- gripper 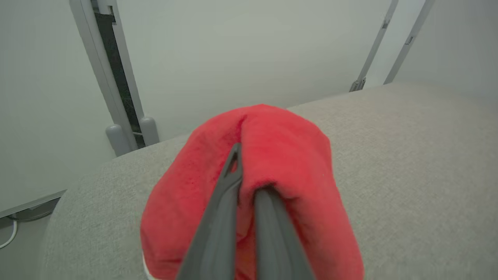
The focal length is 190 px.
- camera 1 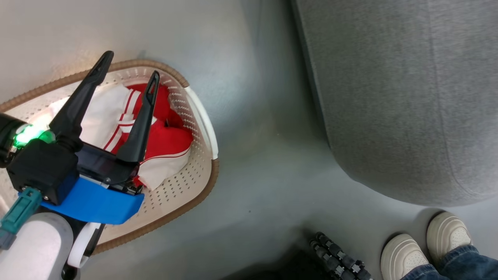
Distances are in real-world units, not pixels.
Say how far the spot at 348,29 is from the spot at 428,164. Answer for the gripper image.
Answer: 0.605 metres
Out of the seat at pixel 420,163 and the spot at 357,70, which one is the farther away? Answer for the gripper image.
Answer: the spot at 357,70
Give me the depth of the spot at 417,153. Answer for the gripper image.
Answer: 0.299 metres
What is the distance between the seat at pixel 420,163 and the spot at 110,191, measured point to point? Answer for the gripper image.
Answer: 0.439 metres
